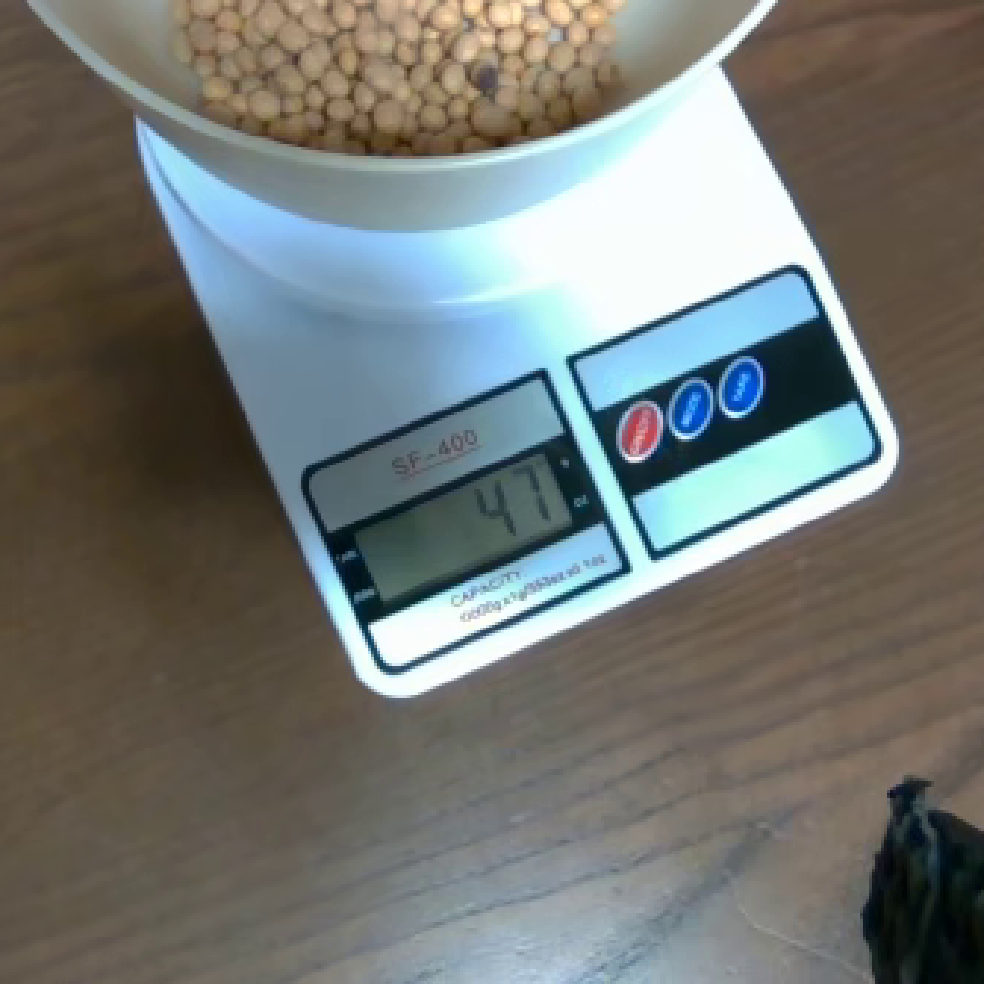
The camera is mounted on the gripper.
Looking at the display at [478, 522], how wide is it?
Approx. 1.9 cm
Quick one: depth of the white scale at [564, 396]?
Approx. 24.3 cm
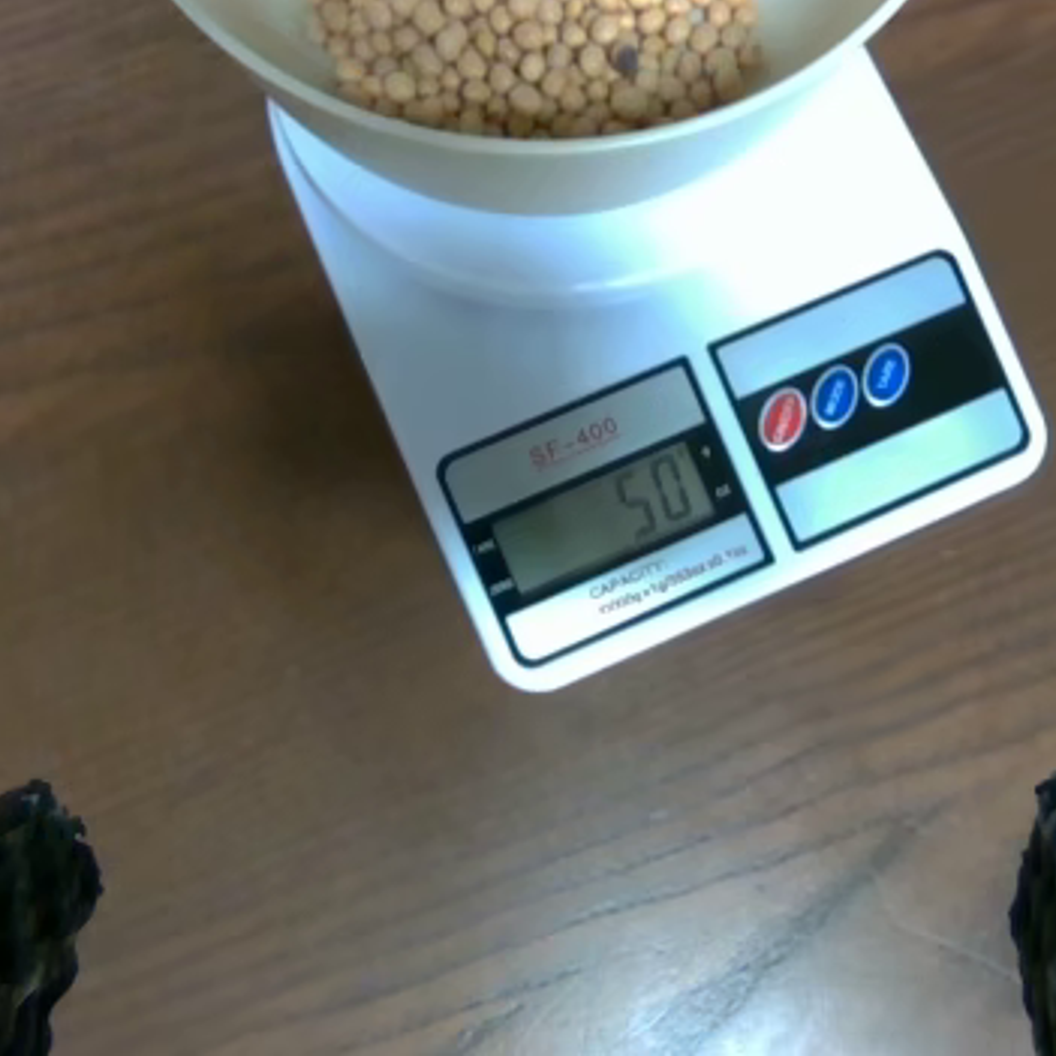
Looking at the grey display at [645, 500], how wide is it?
Approx. 2.0 cm
Quick one: depth of the white scale at [705, 392]?
Approx. 24.3 cm
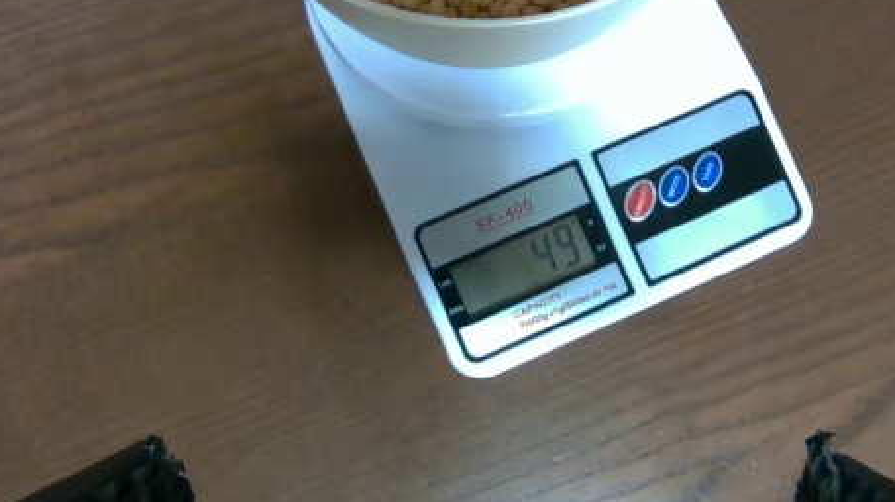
Quick one: depth of the white scale at [589, 177]?
Approx. 24.3 cm
